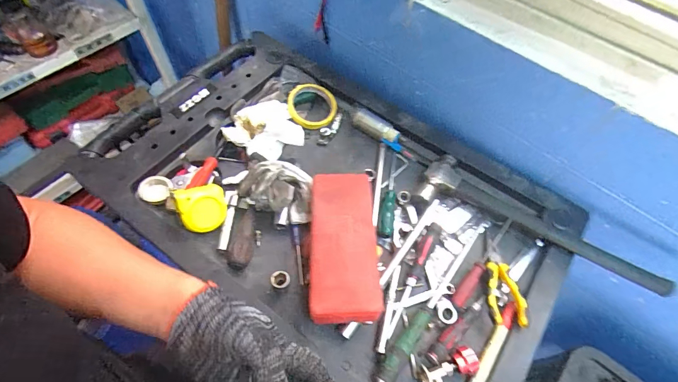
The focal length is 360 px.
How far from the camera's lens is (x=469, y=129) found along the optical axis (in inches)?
25.61

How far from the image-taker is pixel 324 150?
668 mm

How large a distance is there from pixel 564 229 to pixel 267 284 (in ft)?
1.578

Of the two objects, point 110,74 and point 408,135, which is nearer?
point 408,135

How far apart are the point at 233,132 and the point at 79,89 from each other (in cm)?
88.3

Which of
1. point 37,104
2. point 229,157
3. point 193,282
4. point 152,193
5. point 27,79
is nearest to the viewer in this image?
point 193,282

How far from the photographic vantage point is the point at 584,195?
585mm

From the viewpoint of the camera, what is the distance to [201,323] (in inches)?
12.16

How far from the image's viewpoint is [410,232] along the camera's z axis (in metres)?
0.554

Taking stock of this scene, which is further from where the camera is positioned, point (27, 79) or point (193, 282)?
point (27, 79)

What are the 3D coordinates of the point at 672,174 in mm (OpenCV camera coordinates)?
(445, -22, 479)

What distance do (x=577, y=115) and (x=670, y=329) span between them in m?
0.452

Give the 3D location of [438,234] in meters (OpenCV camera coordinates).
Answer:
(0.154, 0.068, 0.558)

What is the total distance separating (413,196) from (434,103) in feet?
0.658

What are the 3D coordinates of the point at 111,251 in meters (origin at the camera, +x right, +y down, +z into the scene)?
(-0.229, 0.061, 0.361)

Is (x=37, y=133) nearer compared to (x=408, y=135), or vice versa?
(x=408, y=135)

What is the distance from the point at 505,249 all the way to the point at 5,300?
0.630m

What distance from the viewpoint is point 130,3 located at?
0.942m

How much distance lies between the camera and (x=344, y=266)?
1.581 feet

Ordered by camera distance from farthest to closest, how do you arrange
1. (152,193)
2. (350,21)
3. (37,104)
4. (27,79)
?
(37,104)
(27,79)
(350,21)
(152,193)

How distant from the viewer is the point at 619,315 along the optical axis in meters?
0.687

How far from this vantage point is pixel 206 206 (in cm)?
53.1

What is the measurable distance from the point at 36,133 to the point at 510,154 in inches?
53.07
